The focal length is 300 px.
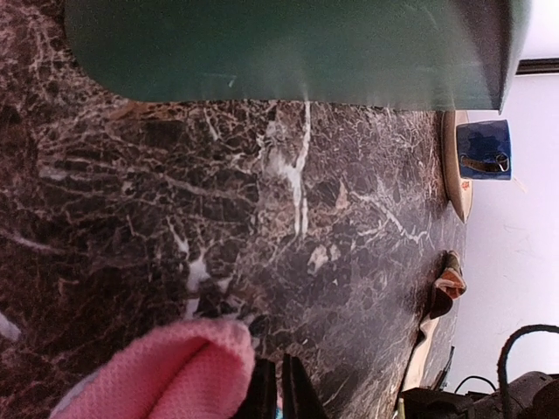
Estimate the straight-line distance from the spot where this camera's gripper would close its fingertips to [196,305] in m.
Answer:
0.034

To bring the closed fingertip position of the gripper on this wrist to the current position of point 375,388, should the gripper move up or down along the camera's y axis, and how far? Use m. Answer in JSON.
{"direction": "down", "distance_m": 0.100}

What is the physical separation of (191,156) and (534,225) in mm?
775

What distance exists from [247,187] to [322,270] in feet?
0.205

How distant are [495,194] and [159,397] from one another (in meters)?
0.777

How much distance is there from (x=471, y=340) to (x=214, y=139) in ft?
2.718

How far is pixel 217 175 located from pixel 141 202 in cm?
2.8

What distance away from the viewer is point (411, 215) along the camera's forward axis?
0.247 metres

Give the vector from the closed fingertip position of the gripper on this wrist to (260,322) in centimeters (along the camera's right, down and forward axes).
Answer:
(-0.7, -0.8, 2.3)

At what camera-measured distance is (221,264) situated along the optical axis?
0.099 meters

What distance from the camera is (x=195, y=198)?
0.091 metres

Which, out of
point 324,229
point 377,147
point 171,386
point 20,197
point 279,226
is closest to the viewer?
point 20,197

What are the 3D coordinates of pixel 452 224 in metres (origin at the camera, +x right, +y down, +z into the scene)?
(0.293, 0.023, 0.427)

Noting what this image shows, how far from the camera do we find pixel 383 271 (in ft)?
0.664

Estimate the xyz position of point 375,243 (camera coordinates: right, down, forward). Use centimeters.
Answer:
(6.8, 2.2, 18.9)

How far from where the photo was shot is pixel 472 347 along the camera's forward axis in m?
0.609

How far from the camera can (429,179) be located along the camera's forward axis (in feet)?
0.965

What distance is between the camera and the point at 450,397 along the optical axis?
5.18 inches

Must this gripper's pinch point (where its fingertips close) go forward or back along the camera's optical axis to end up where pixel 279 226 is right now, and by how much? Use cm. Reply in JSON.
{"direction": "forward", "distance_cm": 2.9}

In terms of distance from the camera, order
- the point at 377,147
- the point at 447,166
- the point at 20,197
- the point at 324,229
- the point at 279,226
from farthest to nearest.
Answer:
the point at 447,166, the point at 377,147, the point at 324,229, the point at 279,226, the point at 20,197

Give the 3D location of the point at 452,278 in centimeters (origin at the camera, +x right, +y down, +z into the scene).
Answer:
(23.1, 8.8, 33.2)

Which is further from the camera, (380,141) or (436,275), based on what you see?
(436,275)

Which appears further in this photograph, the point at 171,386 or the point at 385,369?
the point at 385,369

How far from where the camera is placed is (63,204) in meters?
0.062

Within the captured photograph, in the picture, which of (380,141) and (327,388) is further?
(380,141)

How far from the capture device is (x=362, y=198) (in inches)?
6.83

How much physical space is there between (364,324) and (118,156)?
0.177m
